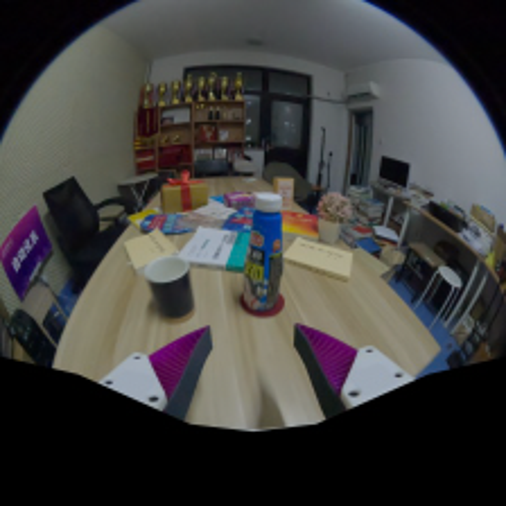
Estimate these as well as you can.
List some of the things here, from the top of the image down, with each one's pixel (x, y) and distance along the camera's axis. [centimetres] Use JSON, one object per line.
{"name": "black office chair", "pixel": [202, 168], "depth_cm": 230.1}
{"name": "black monitor", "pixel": [391, 172], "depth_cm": 202.0}
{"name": "black office chair", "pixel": [303, 186], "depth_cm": 268.8}
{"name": "gold gift box", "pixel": [170, 195], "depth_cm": 76.0}
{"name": "purple box", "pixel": [242, 199], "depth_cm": 88.9}
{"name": "beige notebook", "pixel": [141, 251], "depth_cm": 51.0}
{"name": "beige notebook", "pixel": [321, 258], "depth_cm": 53.1}
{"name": "blue bottle", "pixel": [263, 267], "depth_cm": 33.1}
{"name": "black cup", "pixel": [168, 278], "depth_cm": 35.1}
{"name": "dark red coaster", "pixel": [278, 306], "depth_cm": 38.5}

